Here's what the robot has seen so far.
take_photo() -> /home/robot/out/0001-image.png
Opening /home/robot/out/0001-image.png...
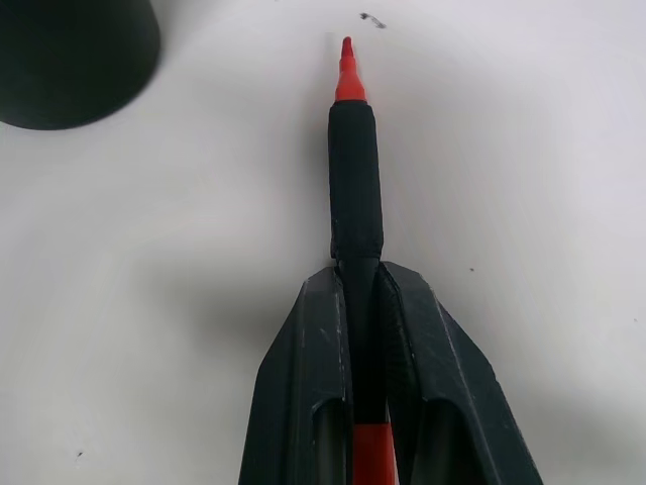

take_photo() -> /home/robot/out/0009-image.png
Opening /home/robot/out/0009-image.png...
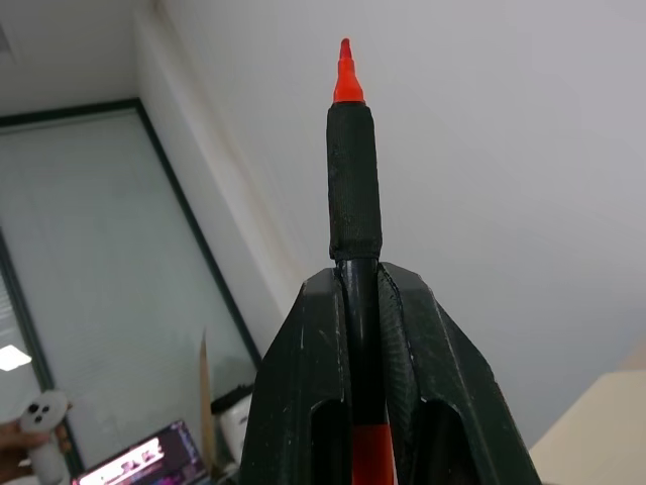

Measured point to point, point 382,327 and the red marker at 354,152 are 4.5 cm apart.
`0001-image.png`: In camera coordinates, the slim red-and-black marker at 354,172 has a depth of 9.8 cm.
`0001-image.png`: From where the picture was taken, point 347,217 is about 9.5 cm away.
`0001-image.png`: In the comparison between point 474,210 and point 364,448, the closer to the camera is point 364,448.
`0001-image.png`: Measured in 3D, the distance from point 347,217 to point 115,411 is 7.5 cm.
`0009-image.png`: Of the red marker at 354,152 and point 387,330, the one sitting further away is the red marker at 354,152.
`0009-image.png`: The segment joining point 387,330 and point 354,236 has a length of 2.6 cm.
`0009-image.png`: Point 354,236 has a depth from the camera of 9.6 cm.
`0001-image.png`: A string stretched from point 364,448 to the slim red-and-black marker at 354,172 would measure 6.1 cm.
